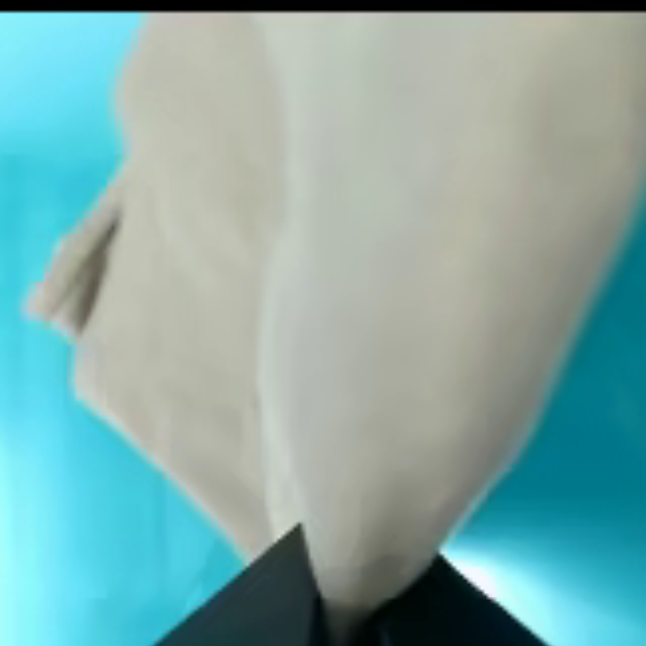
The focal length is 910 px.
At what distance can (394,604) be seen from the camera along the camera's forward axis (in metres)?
0.123

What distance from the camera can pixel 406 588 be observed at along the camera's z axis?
12.7cm

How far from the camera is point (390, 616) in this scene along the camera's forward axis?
0.404 feet

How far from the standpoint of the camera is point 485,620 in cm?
11.6
